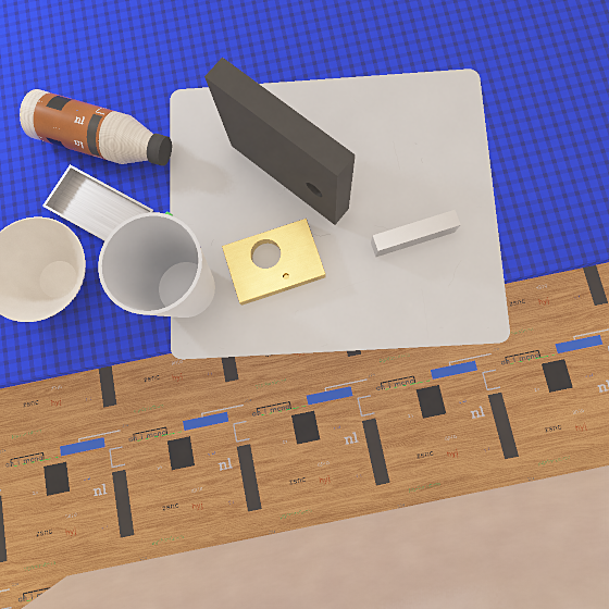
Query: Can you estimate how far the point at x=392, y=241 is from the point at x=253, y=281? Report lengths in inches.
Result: 5.5
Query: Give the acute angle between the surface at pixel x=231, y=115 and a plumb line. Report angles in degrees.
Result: 0
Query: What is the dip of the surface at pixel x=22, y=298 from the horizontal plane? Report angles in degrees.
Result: 55
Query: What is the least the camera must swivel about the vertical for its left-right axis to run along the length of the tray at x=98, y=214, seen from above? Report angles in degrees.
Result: 29
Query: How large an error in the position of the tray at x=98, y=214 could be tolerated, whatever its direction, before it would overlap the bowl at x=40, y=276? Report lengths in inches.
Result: 0.9
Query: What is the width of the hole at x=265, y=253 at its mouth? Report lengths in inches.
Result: 1.2
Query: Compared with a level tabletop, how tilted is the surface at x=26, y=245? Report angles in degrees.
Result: 56
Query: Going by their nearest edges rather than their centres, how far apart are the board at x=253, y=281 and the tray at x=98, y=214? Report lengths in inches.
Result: 3.3
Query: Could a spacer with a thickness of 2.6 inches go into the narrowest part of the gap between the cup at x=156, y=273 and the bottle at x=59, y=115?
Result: yes
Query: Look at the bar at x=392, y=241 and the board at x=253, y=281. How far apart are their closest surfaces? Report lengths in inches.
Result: 2.2
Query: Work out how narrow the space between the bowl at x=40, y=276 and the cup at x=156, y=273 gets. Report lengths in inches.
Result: 1.9
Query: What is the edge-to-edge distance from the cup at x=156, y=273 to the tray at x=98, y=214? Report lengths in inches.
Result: 1.5
